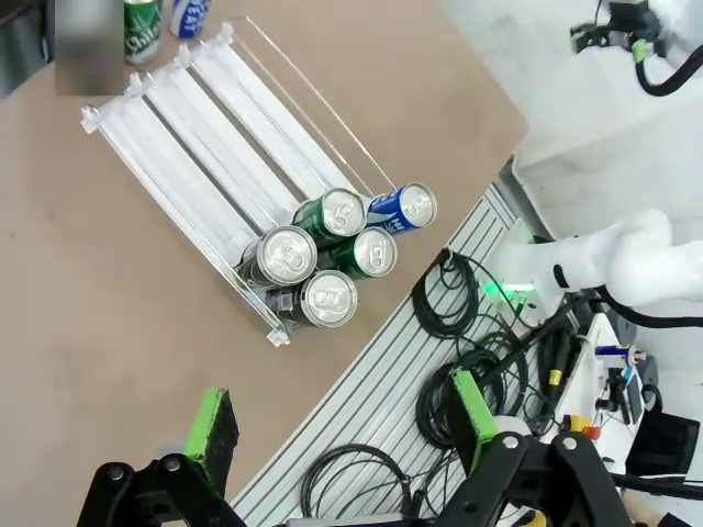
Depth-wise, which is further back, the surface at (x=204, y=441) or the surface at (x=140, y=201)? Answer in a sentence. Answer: That would be the surface at (x=140, y=201).
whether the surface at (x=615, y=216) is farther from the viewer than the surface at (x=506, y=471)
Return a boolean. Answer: True
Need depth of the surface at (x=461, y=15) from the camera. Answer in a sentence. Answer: It's roughly 154.4 centimetres from the lens.
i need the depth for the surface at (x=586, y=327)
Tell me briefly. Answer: 103.0 centimetres or so.
